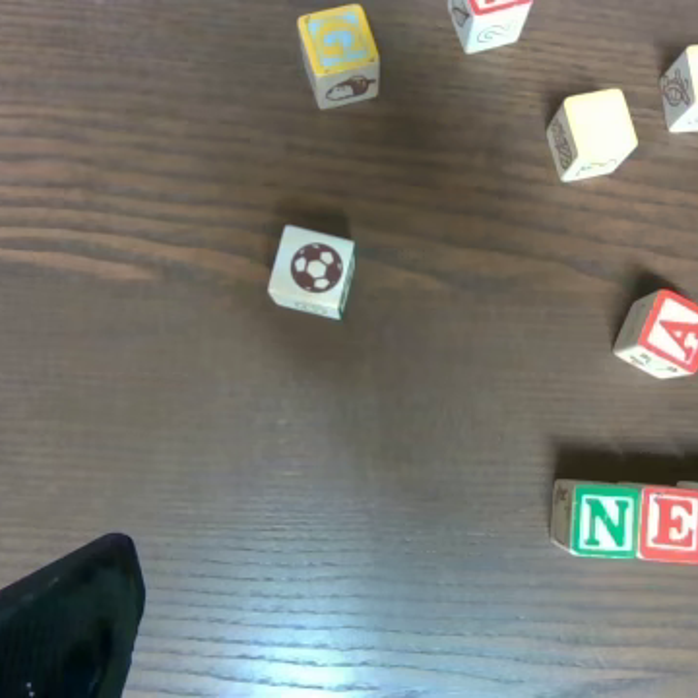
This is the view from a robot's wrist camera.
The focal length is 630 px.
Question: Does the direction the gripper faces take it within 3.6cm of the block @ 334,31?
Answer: No

